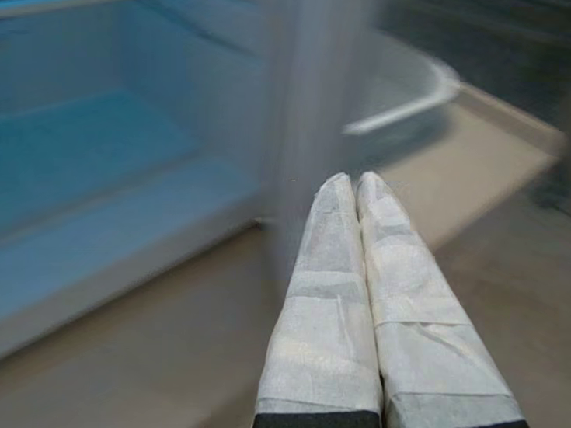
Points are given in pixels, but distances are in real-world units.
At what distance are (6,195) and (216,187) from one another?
17.2 centimetres

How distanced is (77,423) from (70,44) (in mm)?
356

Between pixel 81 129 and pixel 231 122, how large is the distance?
17.7 centimetres

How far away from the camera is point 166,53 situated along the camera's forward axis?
43.9 centimetres

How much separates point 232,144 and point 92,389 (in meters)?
0.22

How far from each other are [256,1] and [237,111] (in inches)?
3.68

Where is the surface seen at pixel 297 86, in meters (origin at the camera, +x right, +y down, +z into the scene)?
(0.009, -0.089, 0.354)

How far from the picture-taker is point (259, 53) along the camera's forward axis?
36.1cm

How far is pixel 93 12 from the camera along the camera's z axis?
0.48 m

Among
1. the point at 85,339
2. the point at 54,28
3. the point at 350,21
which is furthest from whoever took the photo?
the point at 54,28

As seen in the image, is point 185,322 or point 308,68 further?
point 185,322

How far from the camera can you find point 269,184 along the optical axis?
42.5cm

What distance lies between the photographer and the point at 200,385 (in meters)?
0.38

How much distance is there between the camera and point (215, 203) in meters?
0.45

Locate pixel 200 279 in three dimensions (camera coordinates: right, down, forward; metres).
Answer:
(-0.074, 0.058, 0.453)

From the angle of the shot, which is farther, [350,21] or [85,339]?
[85,339]

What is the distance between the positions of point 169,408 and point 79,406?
61mm

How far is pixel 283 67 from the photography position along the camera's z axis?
352mm

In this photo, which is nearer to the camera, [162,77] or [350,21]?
[350,21]

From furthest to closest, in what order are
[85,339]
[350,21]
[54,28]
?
[54,28] > [85,339] > [350,21]

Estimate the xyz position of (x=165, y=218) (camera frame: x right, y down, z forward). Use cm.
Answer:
(-10.0, 0.4, 43.4)

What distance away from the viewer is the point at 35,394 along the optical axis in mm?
358

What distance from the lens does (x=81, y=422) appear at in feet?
1.14
